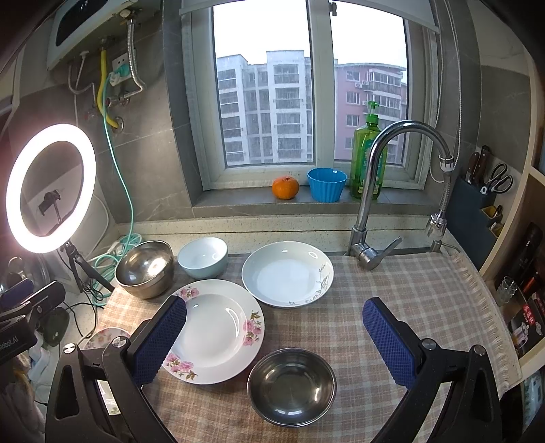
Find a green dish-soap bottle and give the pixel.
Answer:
[364,152]

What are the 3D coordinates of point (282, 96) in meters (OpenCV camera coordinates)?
(0.027, -0.414, 0.522)

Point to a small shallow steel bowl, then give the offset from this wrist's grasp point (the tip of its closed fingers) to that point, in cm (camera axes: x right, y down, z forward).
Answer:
(291,387), offset (2.4, 17.5, 11.1)

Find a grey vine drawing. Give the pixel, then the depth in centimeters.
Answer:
(324, 282), 39.9 centimeters

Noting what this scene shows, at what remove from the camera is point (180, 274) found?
0.452 metres

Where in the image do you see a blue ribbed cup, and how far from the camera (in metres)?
(326, 183), 0.521 metres

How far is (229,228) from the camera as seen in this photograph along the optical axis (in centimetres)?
61.7

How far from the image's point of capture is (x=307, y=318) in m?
0.353

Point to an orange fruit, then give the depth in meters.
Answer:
(285,187), 0.560 meters

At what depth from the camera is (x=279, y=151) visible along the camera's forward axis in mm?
629

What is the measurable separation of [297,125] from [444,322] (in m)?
0.646

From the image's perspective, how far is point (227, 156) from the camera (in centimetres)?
64.3

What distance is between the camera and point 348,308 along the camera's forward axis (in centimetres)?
36.1

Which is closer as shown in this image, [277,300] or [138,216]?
[277,300]

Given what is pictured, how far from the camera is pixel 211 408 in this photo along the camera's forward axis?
0.745 ft

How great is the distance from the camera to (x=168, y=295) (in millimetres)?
402

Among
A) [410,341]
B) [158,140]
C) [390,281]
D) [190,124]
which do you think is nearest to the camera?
[410,341]

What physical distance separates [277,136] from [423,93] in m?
0.548

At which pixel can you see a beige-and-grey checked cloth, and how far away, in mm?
(391, 282), 397 mm

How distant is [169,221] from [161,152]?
0.225m

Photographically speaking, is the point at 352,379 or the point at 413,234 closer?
the point at 352,379

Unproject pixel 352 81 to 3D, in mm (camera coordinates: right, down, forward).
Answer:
(238, -468, 476)

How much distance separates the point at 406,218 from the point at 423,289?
0.278 metres
